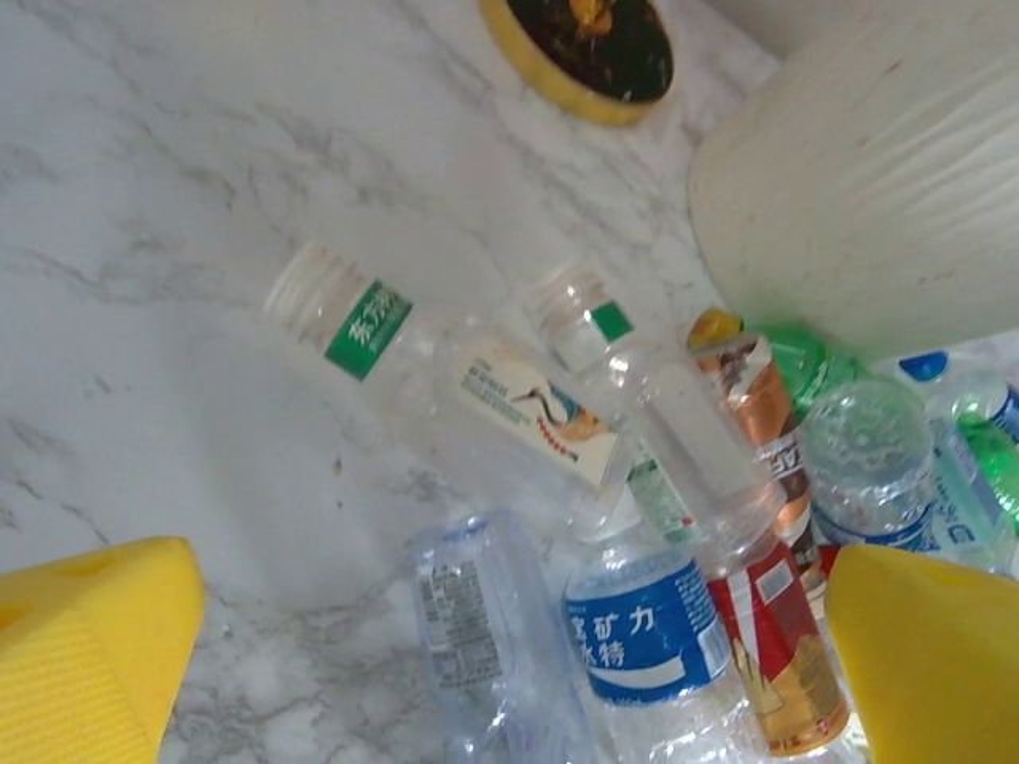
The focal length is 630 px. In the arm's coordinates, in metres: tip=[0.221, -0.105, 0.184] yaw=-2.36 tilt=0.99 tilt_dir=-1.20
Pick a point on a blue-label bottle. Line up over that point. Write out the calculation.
Blue-label bottle: pixel (661, 637)
Going straight down, the gripper lands at: (271, 591)
Offset right in the picture ≈ 0.142 m
Offset up in the picture ≈ -0.014 m
Picture right, in the arm's axes = (cos(yaw), sin(yaw)) = (cos(-2.36), sin(-2.36)) = (-0.710, -0.704)
Picture up, in the arm's axes = (-sin(yaw), cos(yaw)) = (0.704, -0.710)
Move = offset right × picture right + offset up × picture up = 0.142 × (-0.710, -0.704) + (-0.014) × (0.704, -0.710) = (-0.111, -0.090) m
Target = tip + move = (0.221, -0.105) + (-0.111, -0.090) = (0.110, -0.195) m
Length of the move = √((-0.111)² + (-0.090)²) = 0.143 m
Lined up already (within 0.02 m)? 0.143 ≥ 0.02, so no
